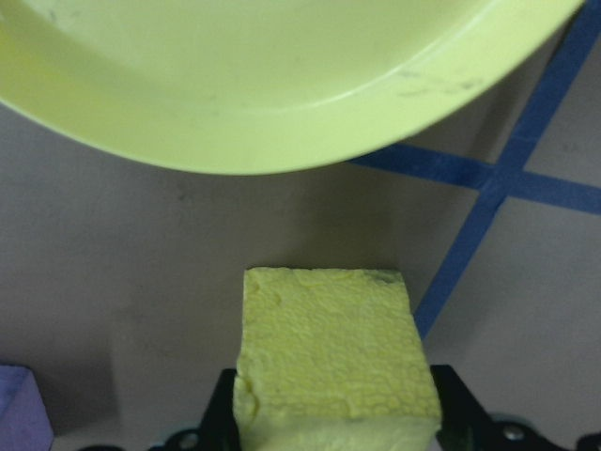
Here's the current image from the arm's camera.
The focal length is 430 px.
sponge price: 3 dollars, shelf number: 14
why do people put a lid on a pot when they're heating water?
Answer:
a lid traps the heat so the water boils faster.
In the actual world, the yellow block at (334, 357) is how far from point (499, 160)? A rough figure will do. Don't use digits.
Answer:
eight centimetres
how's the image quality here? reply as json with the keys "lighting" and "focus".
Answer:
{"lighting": "dim", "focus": "slightly soft"}
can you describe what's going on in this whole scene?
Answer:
a dark gripper at the bottom edge is around a yellow block with a wrinkled surface, above a plain greyish surface. a yellow-green dish fills much of the top, strips of blue tape cross on the right, and part of a purple object shows in the lower left corner.
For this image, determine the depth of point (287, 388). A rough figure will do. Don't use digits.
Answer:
twelve centimetres
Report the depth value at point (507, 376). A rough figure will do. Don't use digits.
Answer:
twenty-one centimetres
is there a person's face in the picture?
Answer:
no, there isn't
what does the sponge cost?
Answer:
the sponge costs 3 dollars.
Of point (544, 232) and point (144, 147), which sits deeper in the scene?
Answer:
point (544, 232)
